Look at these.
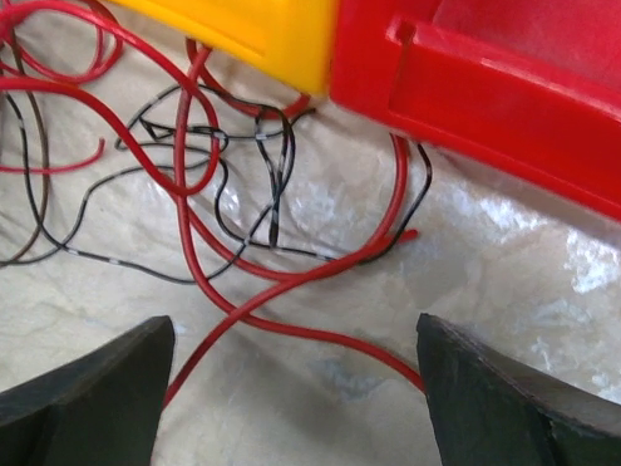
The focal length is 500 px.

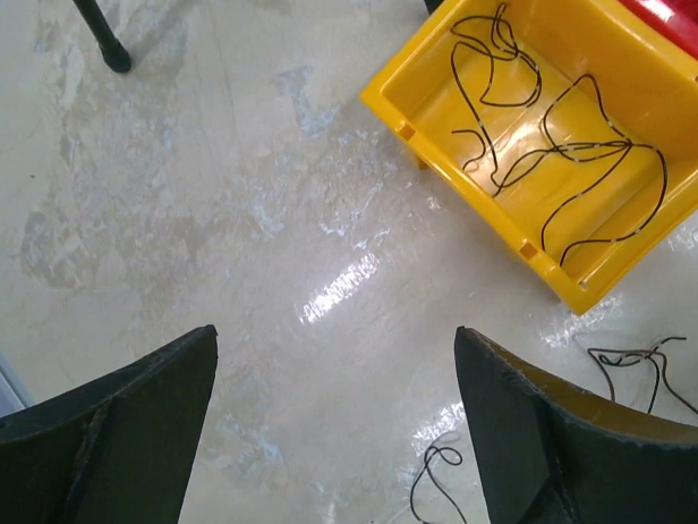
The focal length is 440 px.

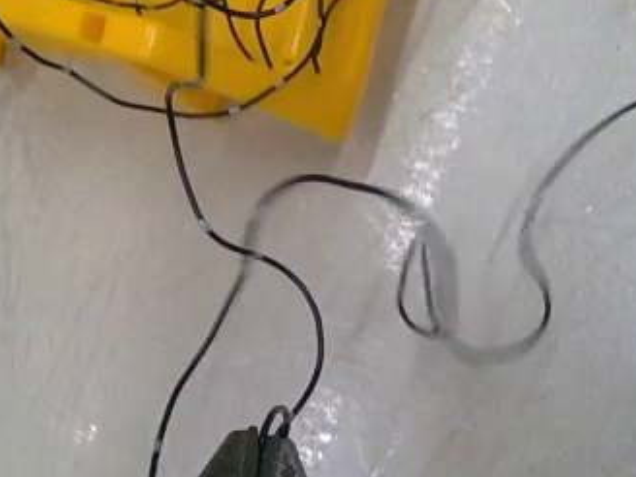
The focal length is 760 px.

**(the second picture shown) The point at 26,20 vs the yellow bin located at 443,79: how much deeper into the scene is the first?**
8.8 centimeters.

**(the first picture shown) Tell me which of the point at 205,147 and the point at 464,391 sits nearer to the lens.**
The point at 464,391, it seems.

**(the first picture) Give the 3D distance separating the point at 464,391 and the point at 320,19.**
Around 8.4 centimeters, point to point.

